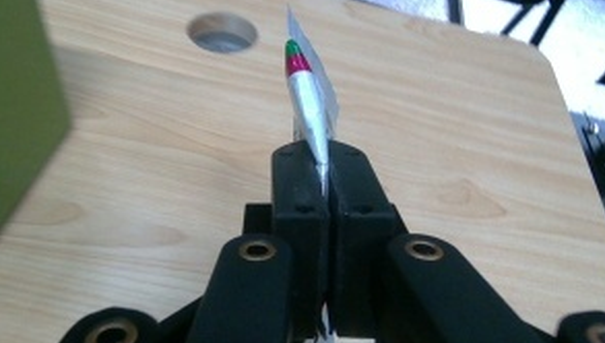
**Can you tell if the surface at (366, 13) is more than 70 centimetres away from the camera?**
No.

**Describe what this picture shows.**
A black gripper holds a thin, shiny silver item with a red and green patch above a light wood-grain tabletop.

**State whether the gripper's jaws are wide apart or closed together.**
Closed together

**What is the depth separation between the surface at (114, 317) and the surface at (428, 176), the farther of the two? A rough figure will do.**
About 20 centimetres.

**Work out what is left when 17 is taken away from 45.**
28

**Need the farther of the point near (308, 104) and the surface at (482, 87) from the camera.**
The surface at (482, 87).

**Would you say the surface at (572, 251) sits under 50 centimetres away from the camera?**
Yes.

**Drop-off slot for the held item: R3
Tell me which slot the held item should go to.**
The held item should go to slot R3.

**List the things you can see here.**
A black gripper, a shiny silver item, a wood-grain tabletop with a round hole, and part of a green object.

